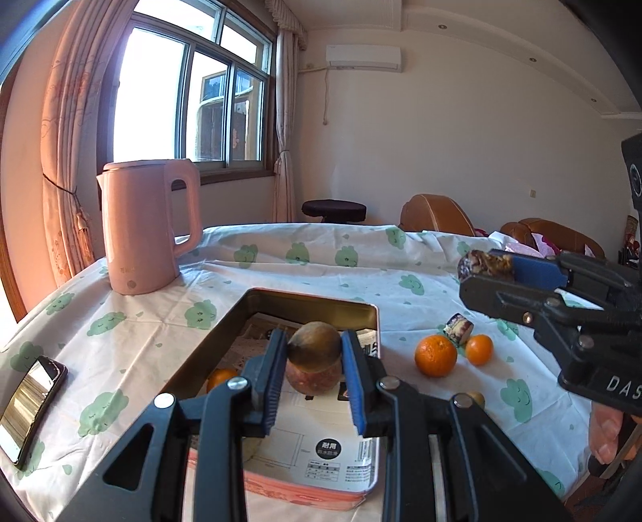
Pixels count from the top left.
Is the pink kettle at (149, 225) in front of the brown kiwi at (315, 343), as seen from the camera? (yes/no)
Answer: no
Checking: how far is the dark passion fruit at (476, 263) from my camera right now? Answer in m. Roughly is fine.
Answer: 0.11 meters
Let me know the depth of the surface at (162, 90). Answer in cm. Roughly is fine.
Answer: 89 centimeters
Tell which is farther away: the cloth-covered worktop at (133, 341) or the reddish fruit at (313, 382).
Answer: the cloth-covered worktop
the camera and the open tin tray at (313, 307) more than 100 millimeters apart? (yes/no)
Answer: yes
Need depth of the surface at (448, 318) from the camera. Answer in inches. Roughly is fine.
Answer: 12 inches
